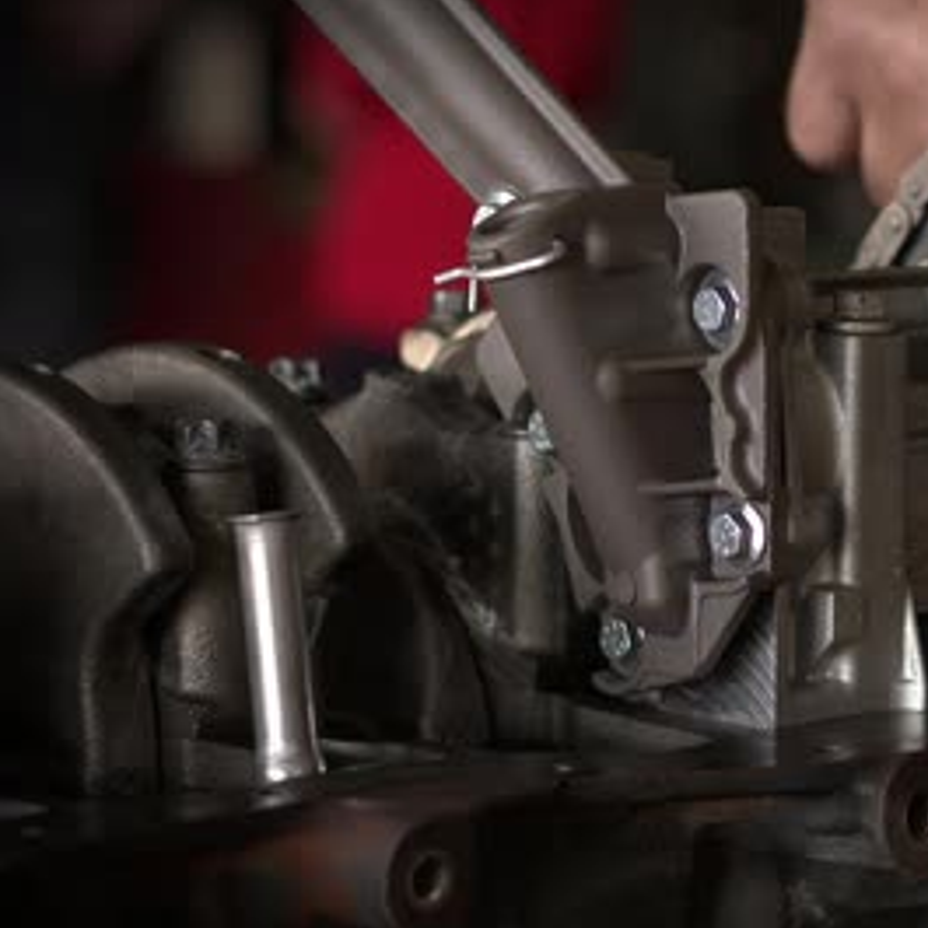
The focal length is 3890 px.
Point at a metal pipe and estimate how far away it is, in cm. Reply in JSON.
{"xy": [278, 646], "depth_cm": 80.1}
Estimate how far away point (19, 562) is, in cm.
82.5
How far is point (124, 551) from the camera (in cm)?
80.8
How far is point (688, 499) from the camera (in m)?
0.85
